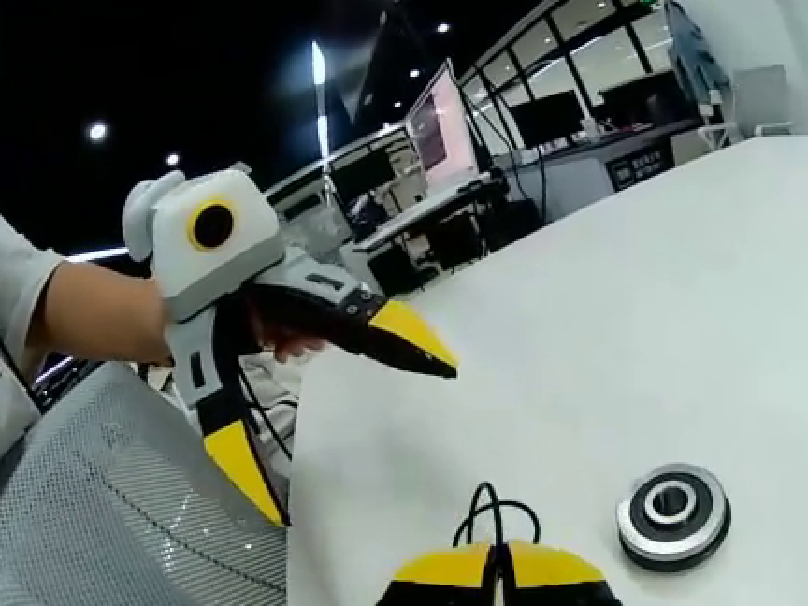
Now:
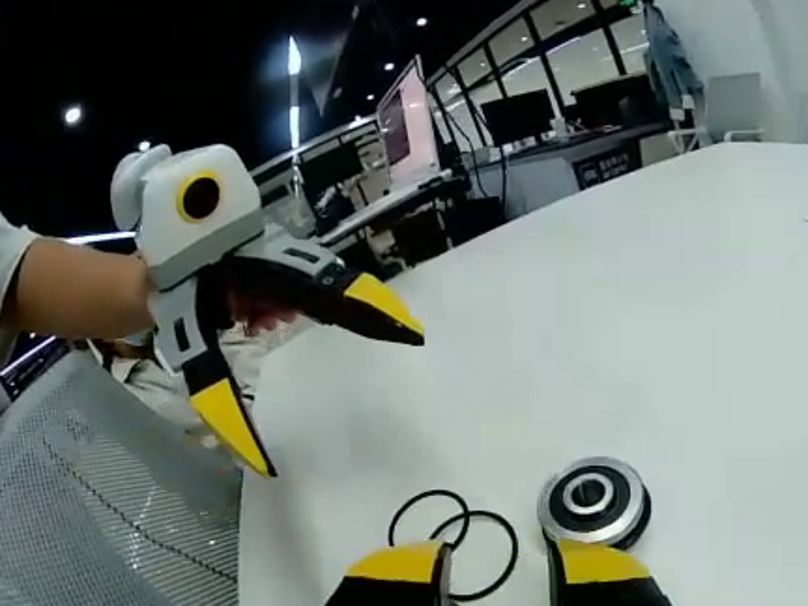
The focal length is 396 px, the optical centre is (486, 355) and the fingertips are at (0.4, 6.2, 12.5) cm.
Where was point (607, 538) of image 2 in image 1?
[690, 549]
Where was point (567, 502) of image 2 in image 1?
[649, 510]
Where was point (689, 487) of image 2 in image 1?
[766, 493]
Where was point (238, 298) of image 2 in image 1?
[263, 322]
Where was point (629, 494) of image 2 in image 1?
[711, 503]
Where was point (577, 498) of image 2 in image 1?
[658, 506]
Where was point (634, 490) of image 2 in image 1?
[717, 499]
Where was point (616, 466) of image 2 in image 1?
[696, 473]
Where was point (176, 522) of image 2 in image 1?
[212, 526]
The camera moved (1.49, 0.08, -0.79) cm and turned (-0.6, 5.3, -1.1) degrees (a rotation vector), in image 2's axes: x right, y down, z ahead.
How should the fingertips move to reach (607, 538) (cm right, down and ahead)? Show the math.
Match in image 1: (690, 549)
Lens distortion: too large to triangulate
Depth: about 12.2 cm
Right of the camera: about 4.2 cm
Down from the camera: about 6.3 cm
Offset = (right, down, depth) - fingertips = (4.2, 6.3, 12.2) - (0.4, 6.2, 12.5) = (3.8, 0.1, -0.3) cm
Between the fingers? maybe
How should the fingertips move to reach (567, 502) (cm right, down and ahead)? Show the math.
Match in image 1: (649, 510)
Lens distortion: too large to triangulate
Depth: about 13.7 cm
Right of the camera: about 3.0 cm
Down from the camera: about 5.4 cm
Offset = (right, down, depth) - fingertips = (3.0, 5.4, 13.7) - (0.4, 6.2, 12.5) = (2.6, -0.8, 1.2) cm
Between the fingers? maybe
